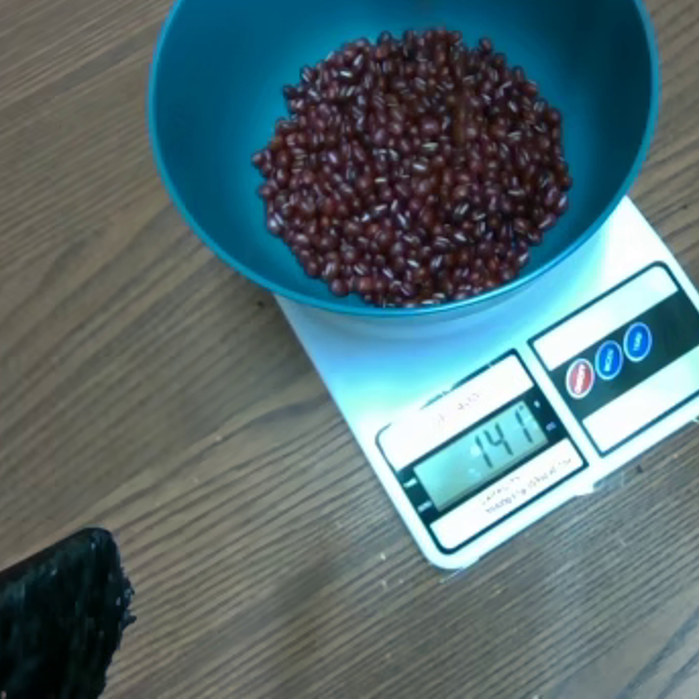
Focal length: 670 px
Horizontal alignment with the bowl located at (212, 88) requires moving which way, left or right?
Confirmed: left.

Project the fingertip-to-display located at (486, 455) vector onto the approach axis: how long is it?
5.8 inches or so.

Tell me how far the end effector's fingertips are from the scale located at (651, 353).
That's about 7.8 inches.

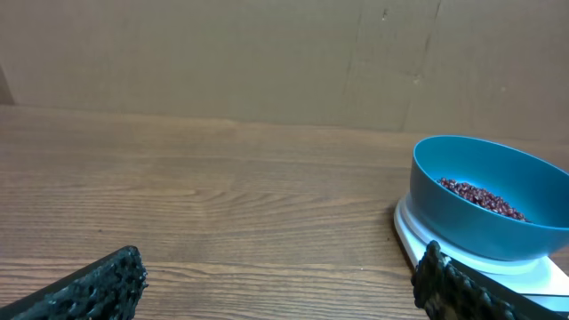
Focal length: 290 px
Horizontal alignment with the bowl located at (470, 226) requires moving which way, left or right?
Confirmed: right.

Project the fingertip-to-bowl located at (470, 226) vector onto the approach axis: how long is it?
5.3 inches or so.

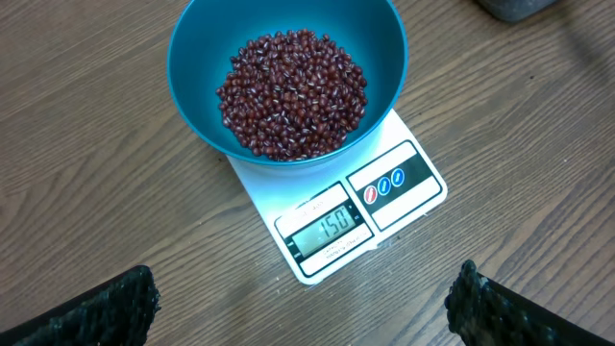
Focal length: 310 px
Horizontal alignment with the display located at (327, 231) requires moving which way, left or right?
Confirmed: right.

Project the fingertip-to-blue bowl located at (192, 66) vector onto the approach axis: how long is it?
7.2 inches or so.

